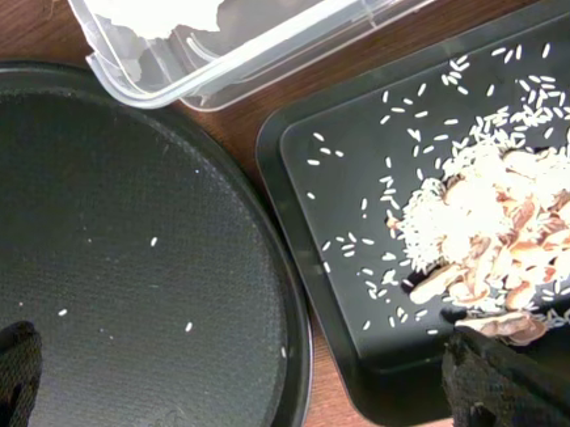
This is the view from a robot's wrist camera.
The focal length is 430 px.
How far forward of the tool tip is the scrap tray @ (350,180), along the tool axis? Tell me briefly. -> 160 millimeters along the approach axis.
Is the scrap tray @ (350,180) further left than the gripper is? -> Nope.
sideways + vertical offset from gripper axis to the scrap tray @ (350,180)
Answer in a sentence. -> Move the gripper 64 millimeters to the right and 28 millimeters down.
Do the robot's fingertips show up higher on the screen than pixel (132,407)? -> Yep.
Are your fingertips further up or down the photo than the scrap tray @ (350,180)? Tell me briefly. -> The fingertips are further down in the photo.
